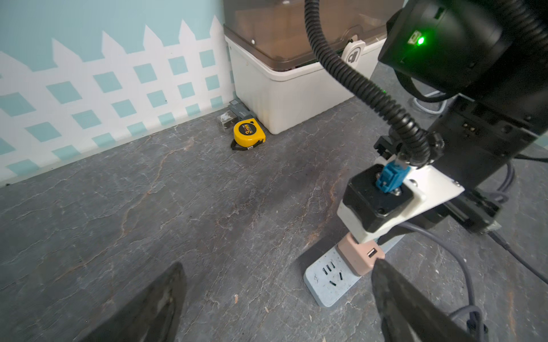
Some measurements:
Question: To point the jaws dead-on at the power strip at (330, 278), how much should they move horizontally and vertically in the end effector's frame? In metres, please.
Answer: In the gripper's own frame, pointing the fingers straight at the power strip at (330, 278) calls for a shift of 0.065 metres to the right and 0.133 metres down.

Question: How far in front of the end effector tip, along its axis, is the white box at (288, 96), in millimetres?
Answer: About 288 millimetres.

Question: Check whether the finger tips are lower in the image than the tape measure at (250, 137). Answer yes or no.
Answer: Yes.

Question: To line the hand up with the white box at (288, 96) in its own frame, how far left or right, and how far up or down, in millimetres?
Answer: Aligning the claw with the white box at (288, 96) in the tool frame takes 20 millimetres to the right and 38 millimetres up.

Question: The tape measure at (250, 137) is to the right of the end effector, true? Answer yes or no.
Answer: No.

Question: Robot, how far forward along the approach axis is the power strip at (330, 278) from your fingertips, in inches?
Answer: It's 3.5 inches.

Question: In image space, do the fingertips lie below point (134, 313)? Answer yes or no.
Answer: No.

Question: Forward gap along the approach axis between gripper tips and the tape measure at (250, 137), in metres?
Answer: Around 0.285 metres forward.

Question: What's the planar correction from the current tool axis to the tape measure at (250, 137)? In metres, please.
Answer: It's 0.050 metres to the left and 0.031 metres down.

